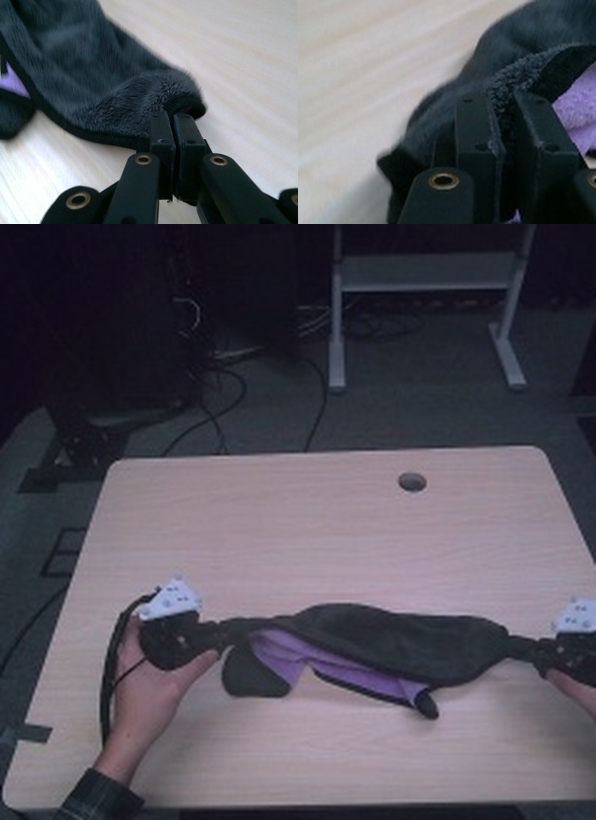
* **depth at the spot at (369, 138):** 195 millimetres
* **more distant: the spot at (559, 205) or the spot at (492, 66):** the spot at (492, 66)
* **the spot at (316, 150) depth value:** 187 millimetres
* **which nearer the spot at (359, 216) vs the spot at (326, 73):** the spot at (359, 216)
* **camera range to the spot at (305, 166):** 181 millimetres
